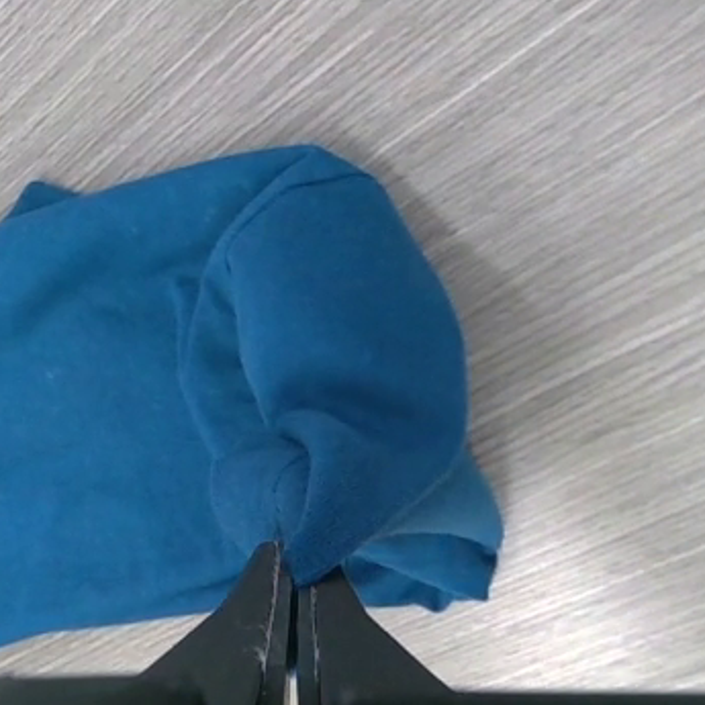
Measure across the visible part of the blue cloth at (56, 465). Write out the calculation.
Physical span: about 16.7 cm
Endpoints: (19, 201), (79, 626)
Span in the image = sqrt((79 - 19)^2 + (626 - 201)^2) = 429 px
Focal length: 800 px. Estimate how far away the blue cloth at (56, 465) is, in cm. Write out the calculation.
Distance from the camera = focal length * physical span / span in the image = 800 * 16.7 / 429 = 31.1 cm
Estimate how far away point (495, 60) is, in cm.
23.3
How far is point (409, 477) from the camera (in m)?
0.179
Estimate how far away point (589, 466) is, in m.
0.249
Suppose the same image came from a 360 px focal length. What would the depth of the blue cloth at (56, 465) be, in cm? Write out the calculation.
Distance from the camera = focal length * physical span / span in the image = 360 * 16.7 / 429 = 14.0 cm
